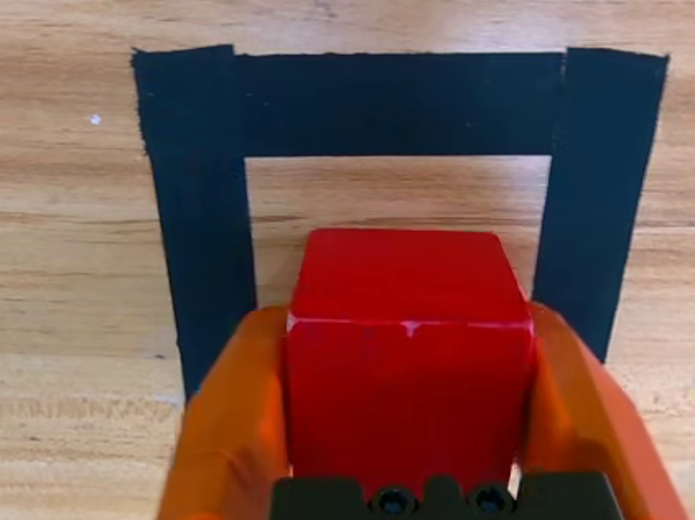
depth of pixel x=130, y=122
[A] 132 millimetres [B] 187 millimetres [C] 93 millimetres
A
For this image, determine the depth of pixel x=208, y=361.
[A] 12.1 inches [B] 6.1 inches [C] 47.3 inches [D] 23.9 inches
B
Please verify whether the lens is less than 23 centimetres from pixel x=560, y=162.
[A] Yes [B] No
A
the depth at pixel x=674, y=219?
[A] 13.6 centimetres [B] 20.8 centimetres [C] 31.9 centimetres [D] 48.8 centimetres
A
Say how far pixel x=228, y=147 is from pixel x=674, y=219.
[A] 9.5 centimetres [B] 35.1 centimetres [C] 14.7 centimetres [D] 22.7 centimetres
A
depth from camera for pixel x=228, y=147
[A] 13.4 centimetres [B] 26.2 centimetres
A
